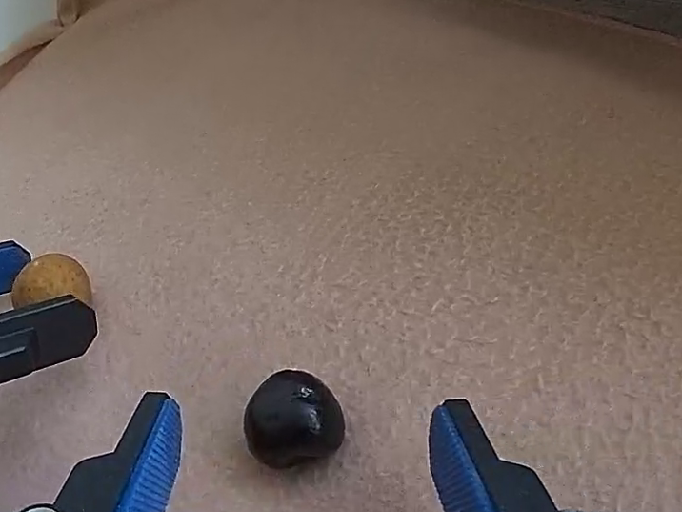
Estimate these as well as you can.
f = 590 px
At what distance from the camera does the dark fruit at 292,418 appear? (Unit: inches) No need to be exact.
About 5 in.

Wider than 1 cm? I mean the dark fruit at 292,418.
Yep.

